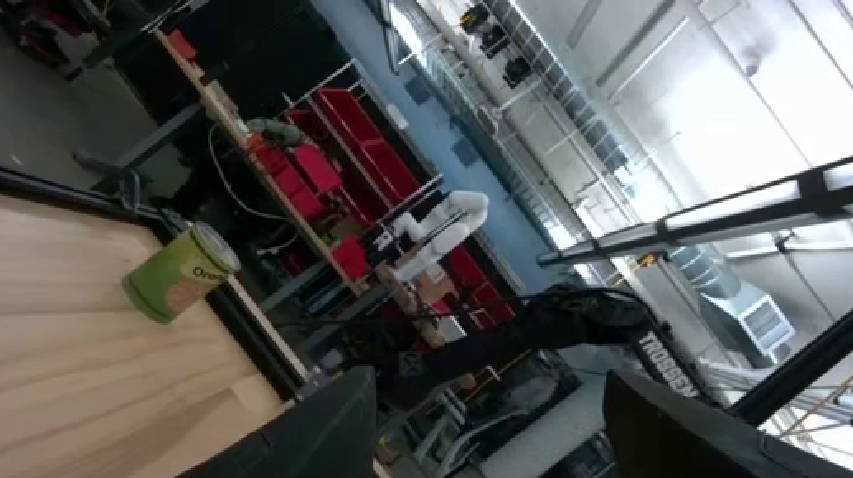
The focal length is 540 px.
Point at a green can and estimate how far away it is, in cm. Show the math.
Pixel: (193, 264)
Opposite edges: (161, 249), (199, 299)
Apparent size = sqrt((199 - 161)^2 + (299 - 249)^2) = 63 px
Actual size: about 6.5 cm
Distance from the camera = focal length * actual size / apparent size = 540 * 6.5 / 63 = 55.7 cm
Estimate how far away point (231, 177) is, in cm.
333.0
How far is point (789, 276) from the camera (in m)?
3.421
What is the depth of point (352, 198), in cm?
354.2
